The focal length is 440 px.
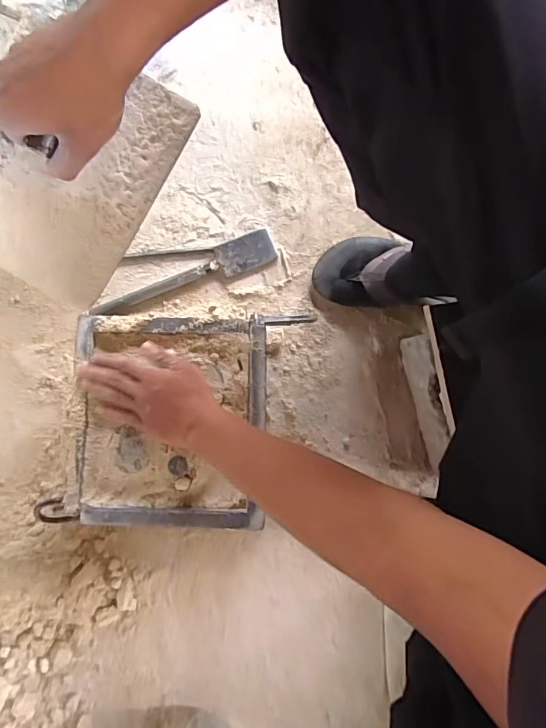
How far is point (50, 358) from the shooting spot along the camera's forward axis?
66.4 cm

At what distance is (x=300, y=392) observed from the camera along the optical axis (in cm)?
68.6

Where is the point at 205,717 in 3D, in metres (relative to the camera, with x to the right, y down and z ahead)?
(-0.095, 0.443, 0.675)

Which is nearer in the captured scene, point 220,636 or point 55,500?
point 55,500

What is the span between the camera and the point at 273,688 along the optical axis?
0.67m

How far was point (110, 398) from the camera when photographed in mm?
532

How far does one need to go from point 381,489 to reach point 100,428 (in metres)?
0.35

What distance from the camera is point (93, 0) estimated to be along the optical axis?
8.40 inches

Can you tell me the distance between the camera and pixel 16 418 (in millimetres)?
667

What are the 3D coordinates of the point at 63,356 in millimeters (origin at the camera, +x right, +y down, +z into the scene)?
(-324, -19, 663)

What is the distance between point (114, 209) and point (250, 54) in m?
0.52

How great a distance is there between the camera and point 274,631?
672mm

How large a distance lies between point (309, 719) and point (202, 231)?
2.216 ft

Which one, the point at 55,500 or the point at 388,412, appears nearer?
the point at 55,500

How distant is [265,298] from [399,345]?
210 mm

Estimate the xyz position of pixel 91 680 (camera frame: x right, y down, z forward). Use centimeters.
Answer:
(-24.9, 40.7, 67.1)

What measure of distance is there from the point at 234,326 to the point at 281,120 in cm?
37.9

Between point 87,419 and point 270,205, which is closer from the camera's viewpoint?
point 87,419

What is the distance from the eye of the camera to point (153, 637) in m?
0.67

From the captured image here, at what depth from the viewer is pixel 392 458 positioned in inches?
27.28

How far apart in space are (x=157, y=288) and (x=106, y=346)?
150 millimetres
